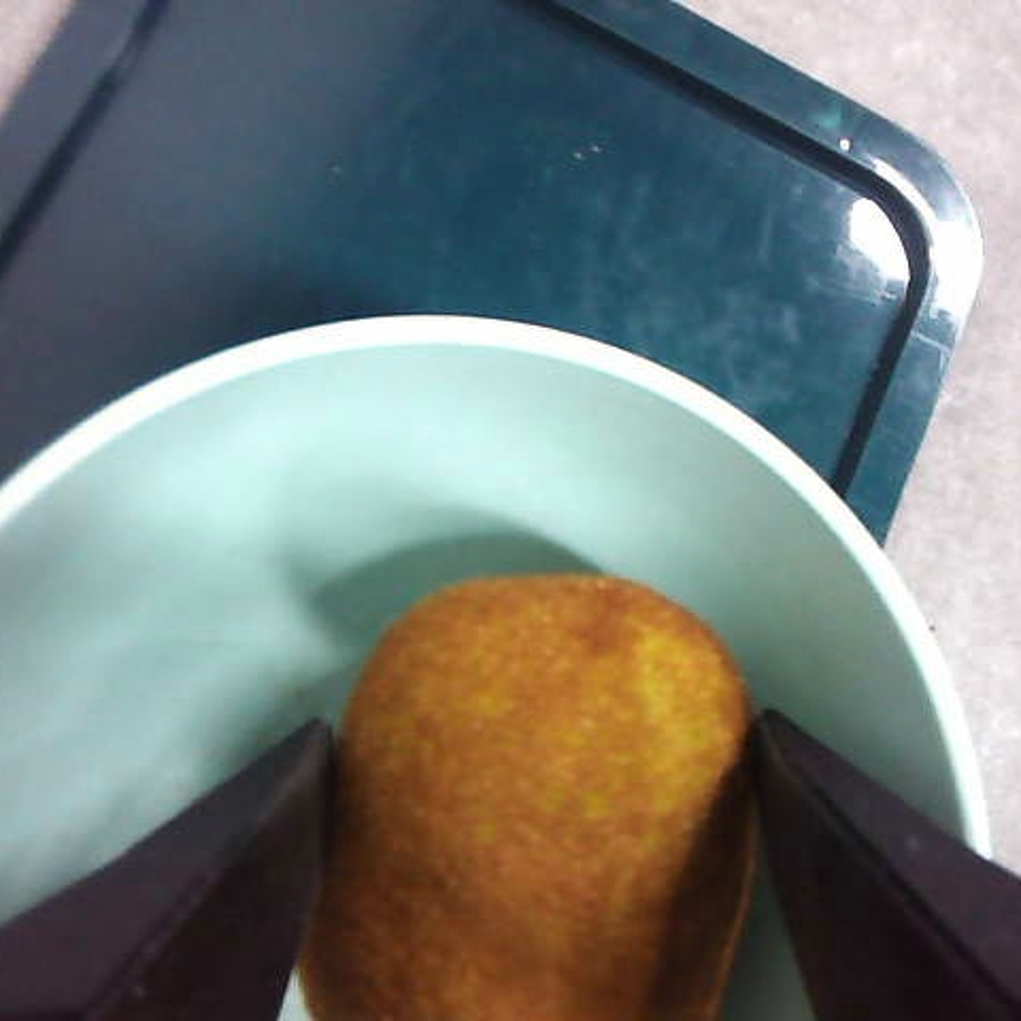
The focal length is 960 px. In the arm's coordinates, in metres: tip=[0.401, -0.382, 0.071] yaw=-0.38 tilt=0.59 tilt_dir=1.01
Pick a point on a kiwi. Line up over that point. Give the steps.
Kiwi: at (530, 800)
Spot straight below the gripper: (553, 743)
Error right in the image ~ -0.005 m
Error up in the image ~ -0.006 m
Image right, in the arm's axes = (cos(yaw), sin(yaw)) = (cos(-0.38), sin(-0.38)) = (0.929, -0.371)
Image up, in the arm's axes = (-sin(yaw), cos(yaw)) = (0.371, 0.929)
Move = error right * image right + error up * image up = -0.005 * (0.929, -0.371) + (-0.006) * (0.371, 0.929) = (-0.007, -0.004) m
Target = tip + move = (0.401, -0.382) + (-0.007, -0.004) = (0.394, -0.386) m
Distance to move = sqrt((-0.007)**2 + (-0.004)**2) = 0.008 m
Lined up to begin with (within 0.02 m)? 0.008 < 0.02, so yes
